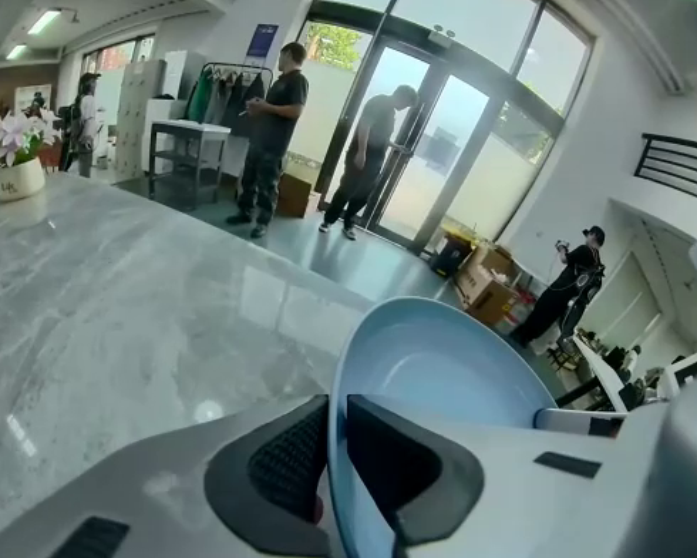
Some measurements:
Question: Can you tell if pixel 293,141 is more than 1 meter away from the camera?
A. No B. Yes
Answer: B. Yes

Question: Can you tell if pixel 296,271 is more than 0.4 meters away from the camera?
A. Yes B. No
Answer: B. No

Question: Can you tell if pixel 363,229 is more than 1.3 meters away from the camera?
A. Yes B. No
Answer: A. Yes

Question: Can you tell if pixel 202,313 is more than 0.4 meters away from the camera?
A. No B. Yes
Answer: A. No

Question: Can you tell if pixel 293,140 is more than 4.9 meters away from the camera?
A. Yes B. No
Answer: B. No

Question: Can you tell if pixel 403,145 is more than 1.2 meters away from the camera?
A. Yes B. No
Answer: A. Yes

